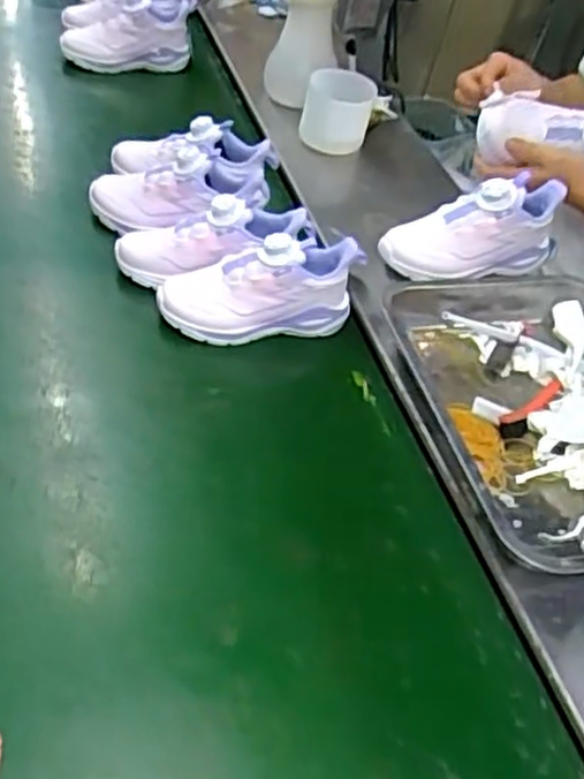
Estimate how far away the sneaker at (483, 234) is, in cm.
89.2
